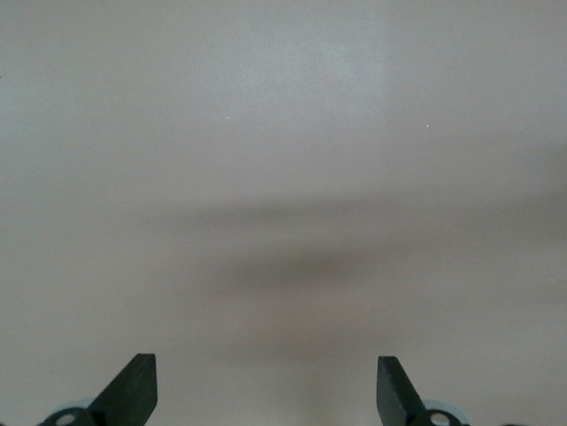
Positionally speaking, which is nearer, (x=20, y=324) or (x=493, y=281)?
(x=493, y=281)

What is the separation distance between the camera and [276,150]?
0.526 m

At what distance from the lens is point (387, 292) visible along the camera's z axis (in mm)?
564

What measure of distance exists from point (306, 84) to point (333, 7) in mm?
101

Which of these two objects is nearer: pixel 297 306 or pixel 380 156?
pixel 380 156

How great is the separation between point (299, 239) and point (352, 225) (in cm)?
7.9

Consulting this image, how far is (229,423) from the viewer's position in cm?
62.0

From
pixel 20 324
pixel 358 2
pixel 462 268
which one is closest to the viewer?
pixel 358 2

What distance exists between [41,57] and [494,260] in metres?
0.698

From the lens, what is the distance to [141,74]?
1.676 feet

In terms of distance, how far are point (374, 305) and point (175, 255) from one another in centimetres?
31.0

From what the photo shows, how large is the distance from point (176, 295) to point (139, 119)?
262 millimetres

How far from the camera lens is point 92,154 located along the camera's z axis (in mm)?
535

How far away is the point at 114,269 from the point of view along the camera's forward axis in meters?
0.570

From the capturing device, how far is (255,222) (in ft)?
1.798

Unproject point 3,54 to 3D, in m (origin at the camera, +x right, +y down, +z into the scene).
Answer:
(-0.374, -0.211, 0.511)

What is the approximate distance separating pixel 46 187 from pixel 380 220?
486 mm

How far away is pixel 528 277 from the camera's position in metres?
0.553

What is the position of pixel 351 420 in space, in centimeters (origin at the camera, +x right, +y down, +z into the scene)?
(11.3, 34.6, 61.2)

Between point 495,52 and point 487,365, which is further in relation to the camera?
point 487,365

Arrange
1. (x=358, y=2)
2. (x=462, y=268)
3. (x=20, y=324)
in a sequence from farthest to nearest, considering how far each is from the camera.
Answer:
(x=20, y=324), (x=462, y=268), (x=358, y=2)

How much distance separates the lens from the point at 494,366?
58.4 centimetres

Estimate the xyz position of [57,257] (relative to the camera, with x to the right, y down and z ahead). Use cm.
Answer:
(-34.1, 6.7, 56.9)
